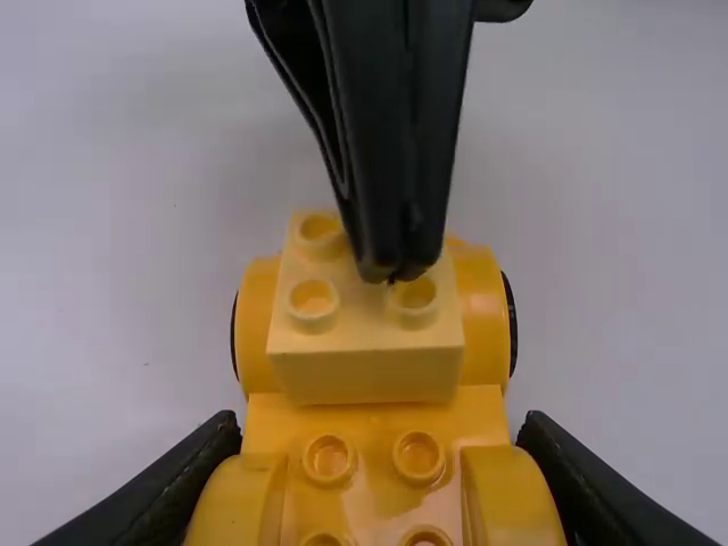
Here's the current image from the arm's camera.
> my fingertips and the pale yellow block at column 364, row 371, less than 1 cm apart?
No.
